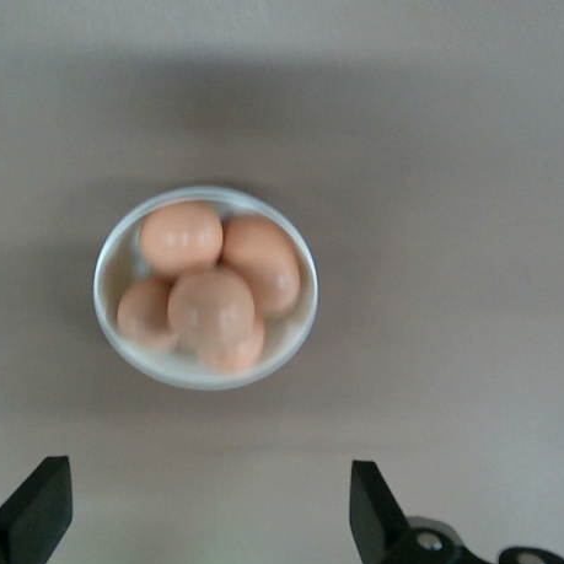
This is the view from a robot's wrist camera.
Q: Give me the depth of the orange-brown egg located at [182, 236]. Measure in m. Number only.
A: 0.237
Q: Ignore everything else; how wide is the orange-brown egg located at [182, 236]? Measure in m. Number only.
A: 0.044
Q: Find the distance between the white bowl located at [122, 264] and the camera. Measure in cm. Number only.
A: 26.4
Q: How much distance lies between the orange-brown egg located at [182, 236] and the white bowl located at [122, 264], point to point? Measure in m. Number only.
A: 0.047
